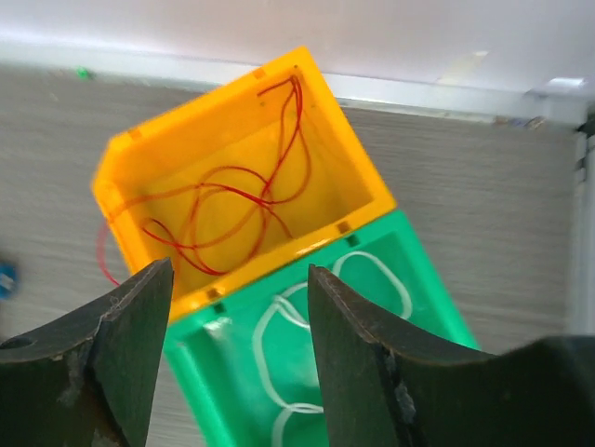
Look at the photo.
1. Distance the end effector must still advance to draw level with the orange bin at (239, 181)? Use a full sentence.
The approach-axis offset between the TCP and the orange bin at (239, 181) is 5.9 inches.
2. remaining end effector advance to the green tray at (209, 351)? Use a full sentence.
The axial distance from the jaws to the green tray at (209, 351) is 1.4 inches.
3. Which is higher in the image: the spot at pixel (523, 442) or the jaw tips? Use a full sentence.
The jaw tips are higher in the image.
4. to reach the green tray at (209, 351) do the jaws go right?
Nope
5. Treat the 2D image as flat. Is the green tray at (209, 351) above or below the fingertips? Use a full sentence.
In the 2D image, the green tray at (209, 351) is below the fingertips.
